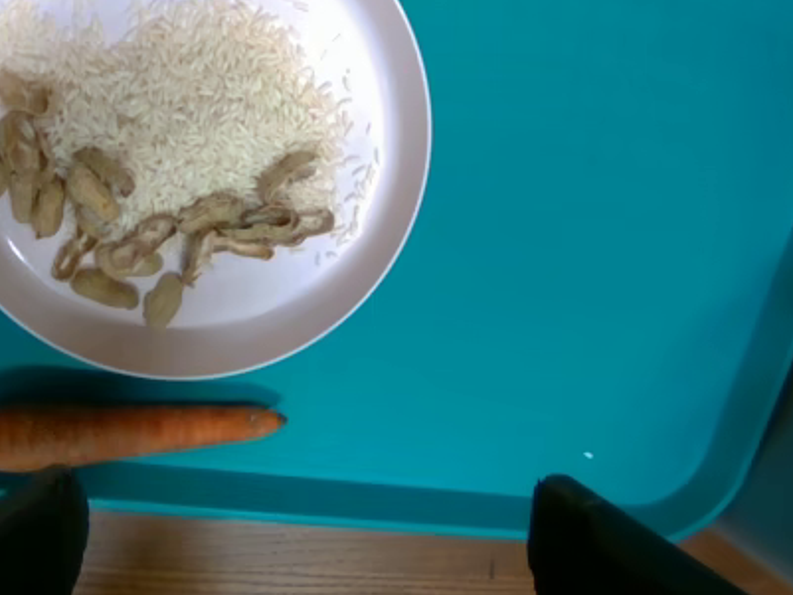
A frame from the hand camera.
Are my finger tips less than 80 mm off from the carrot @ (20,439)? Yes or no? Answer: No
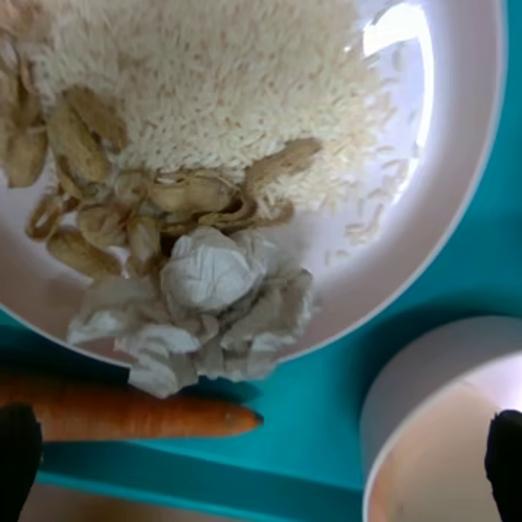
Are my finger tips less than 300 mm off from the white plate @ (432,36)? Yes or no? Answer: Yes
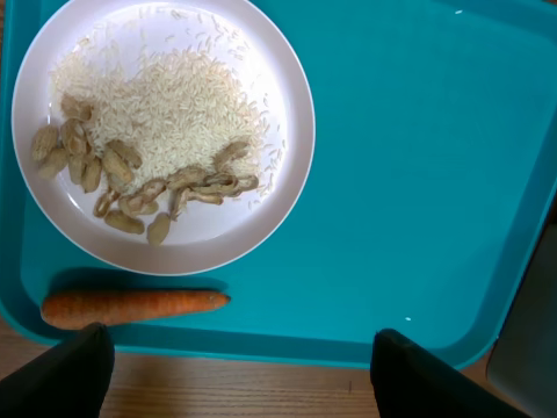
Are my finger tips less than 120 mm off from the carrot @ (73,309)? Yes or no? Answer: No
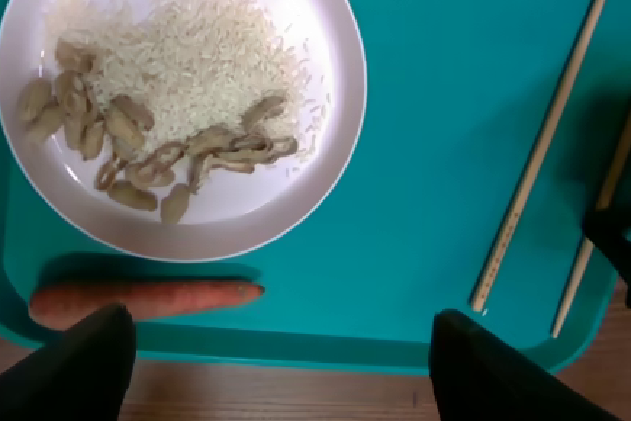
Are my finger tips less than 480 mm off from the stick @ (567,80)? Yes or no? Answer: Yes
